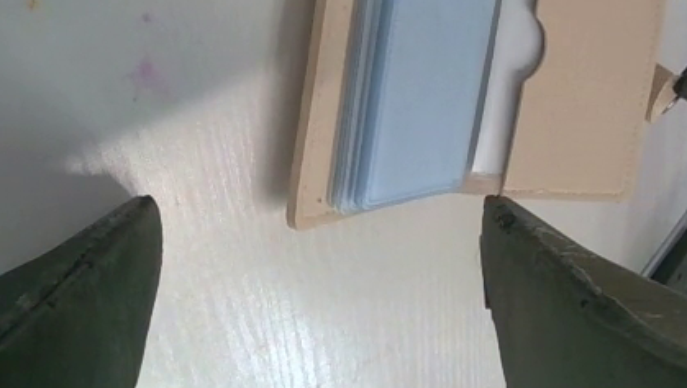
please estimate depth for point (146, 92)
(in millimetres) Approx. 142 millimetres
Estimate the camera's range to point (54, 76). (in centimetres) Approx. 12.6 centimetres
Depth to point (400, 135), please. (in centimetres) Approx. 19.2 centimetres
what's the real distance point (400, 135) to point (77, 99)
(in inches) Approx. 3.5 inches
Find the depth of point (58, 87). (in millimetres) Approx. 127 millimetres
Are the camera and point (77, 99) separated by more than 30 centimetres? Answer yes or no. No
